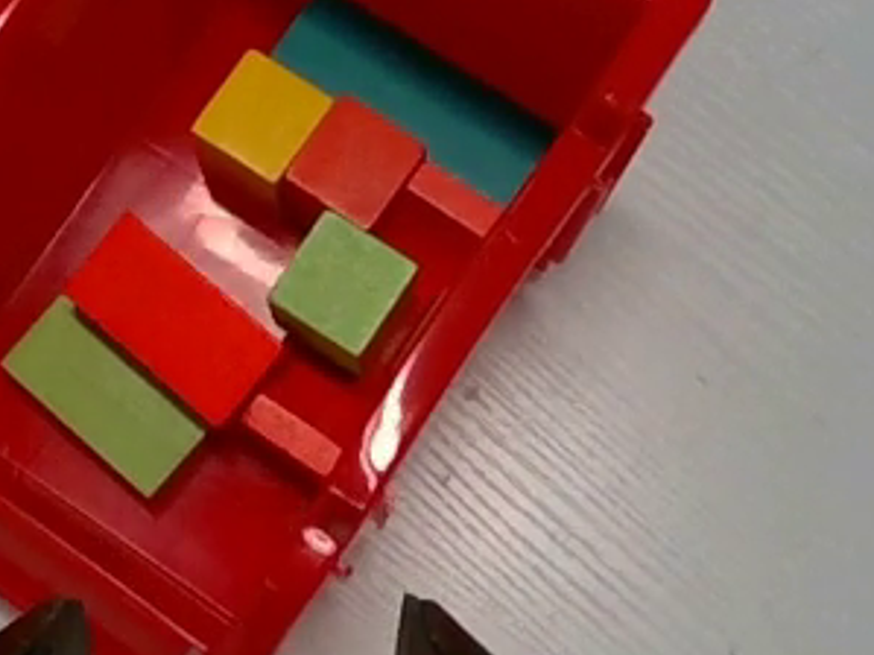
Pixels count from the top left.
Prompt: To swap the teal bar near (x=422, y=97) and the yellow cube near (x=264, y=115), which way should someone at the camera slide the yellow cube near (x=264, y=115), left or right?
Response: right

Prompt: Is a rightward move in the image the correct choice for getting from the yellow cube near (x=264, y=115) to the teal bar near (x=422, y=97)?
Response: yes

Prompt: Once the photo is flipped top to bottom, which side of the frame holds the red bar near (x=176, y=320), left or right?
Response: left

Prompt: Would a gripper entering from the left border of the photo reach the green bar near (x=103, y=396) sooner than one entering from the right border?
Response: yes

Prompt: With sorted(objs, key=lambda o: o.x), would the red bar near (x=176, y=320) appear before or after a detection at the image's centre column?
Response: before

